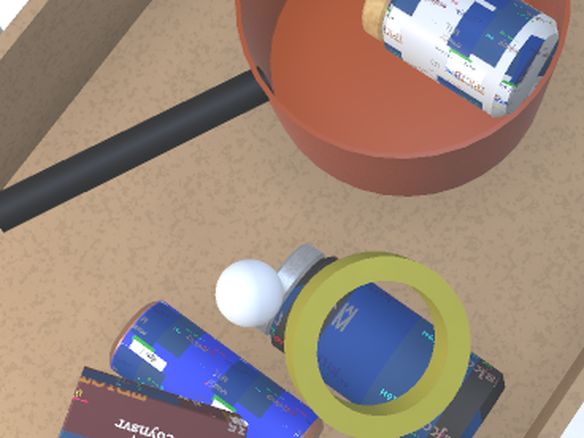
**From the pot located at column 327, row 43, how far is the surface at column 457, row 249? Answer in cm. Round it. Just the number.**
17

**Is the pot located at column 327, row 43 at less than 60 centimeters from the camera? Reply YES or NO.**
NO

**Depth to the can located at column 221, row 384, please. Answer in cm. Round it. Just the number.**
72

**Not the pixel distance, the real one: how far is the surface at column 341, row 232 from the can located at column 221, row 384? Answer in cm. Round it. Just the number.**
13

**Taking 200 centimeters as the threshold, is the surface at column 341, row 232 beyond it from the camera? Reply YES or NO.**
NO

